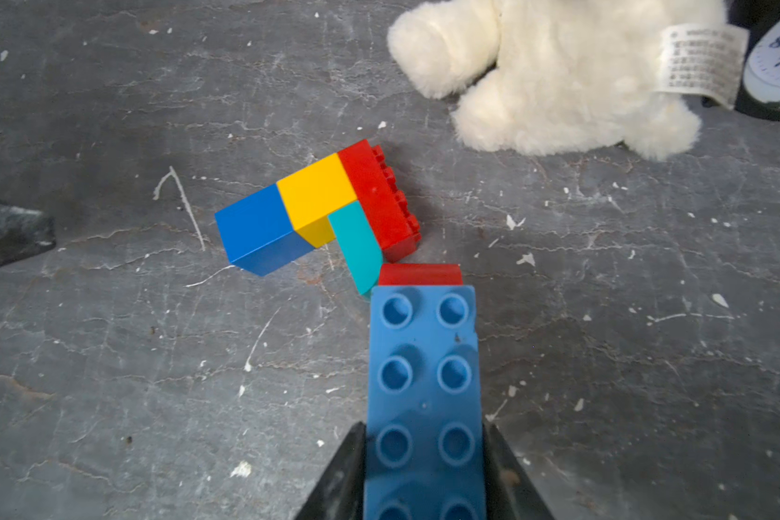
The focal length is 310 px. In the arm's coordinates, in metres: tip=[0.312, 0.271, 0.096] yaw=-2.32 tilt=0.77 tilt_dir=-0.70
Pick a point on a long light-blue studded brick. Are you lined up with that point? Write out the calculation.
Long light-blue studded brick: at (424, 487)
Going straight down, the gripper lands at: (430, 437)
Error right in the image ~ 0.000 m
Error up in the image ~ -0.007 m
Image right, in the arm's axes = (cos(yaw), sin(yaw)) = (cos(-2.32), sin(-2.32)) = (-0.681, -0.732)
Image up, in the arm's axes = (-sin(yaw), cos(yaw)) = (0.732, -0.681)
Move = error right * image right + error up * image up = 0.000 * (-0.681, -0.732) + (-0.007) * (0.732, -0.681) = (-0.005, 0.005) m
Target = tip + move = (0.312, 0.271) + (-0.005, 0.005) = (0.307, 0.276) m
Distance to move = sqrt((-0.005)**2 + 0.005**2) = 0.007 m
Lined up (within 0.02 m)? 0.007 < 0.02, so yes
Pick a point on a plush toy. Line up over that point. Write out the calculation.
Plush toy: at (568, 34)
Going straight down, the gripper lands at: (430, 437)
Error right in the image ~ 0.059 m
Error up in the image ~ 0.146 m
Image right, in the arm's axes = (cos(yaw), sin(yaw)) = (cos(-2.32), sin(-2.32)) = (-0.681, -0.732)
Image up, in the arm's axes = (-sin(yaw), cos(yaw)) = (0.732, -0.681)
Move = error right * image right + error up * image up = 0.059 * (-0.681, -0.732) + 0.146 * (0.732, -0.681) = (0.067, -0.143) m
Target = tip + move = (0.312, 0.271) + (0.067, -0.143) = (0.379, 0.128) m
Distance to move = sqrt(0.067**2 + (-0.143)**2) = 0.158 m
Already lined up (within 0.02 m)? 0.158 >= 0.02, so no
